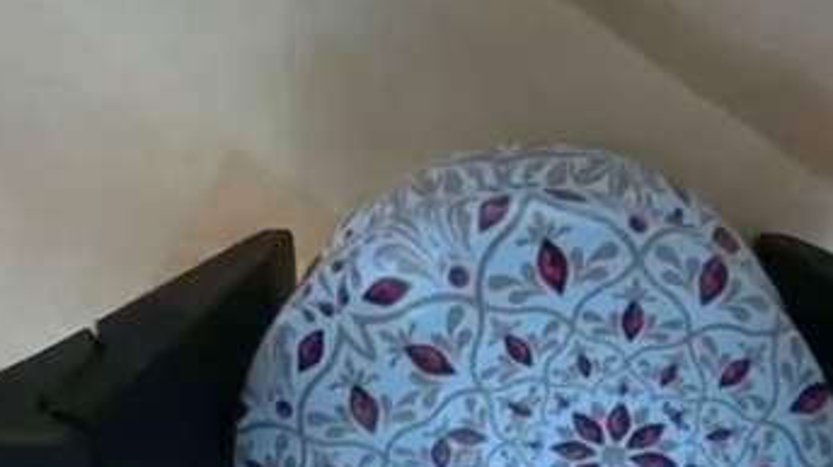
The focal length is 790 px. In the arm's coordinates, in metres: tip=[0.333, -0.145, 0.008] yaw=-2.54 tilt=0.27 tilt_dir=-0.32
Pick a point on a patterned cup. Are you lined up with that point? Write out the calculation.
Patterned cup: pixel (550, 410)
Where the gripper would land: (529, 266)
Offset right in the image: about 0.006 m
Offset up in the image: about -0.003 m
Image right, in the arm's axes = (cos(yaw), sin(yaw)) = (cos(-2.54), sin(-2.54)) = (-0.824, -0.566)
Image up, in the arm's axes = (-sin(yaw), cos(yaw)) = (0.566, -0.824)
Move = offset right * image right + offset up * image up = 0.006 * (-0.824, -0.566) + (-0.003) * (0.566, -0.824) = (-0.007, -0.001) m
New position = tip + move = (0.333, -0.145) + (-0.007, -0.001) = (0.326, -0.146) m
Length of the move = sqrt((-0.007)^2 + (-0.001)^2) = 0.007 m
Lined up (within 0.02 m)? 0.007 < 0.02, so yes
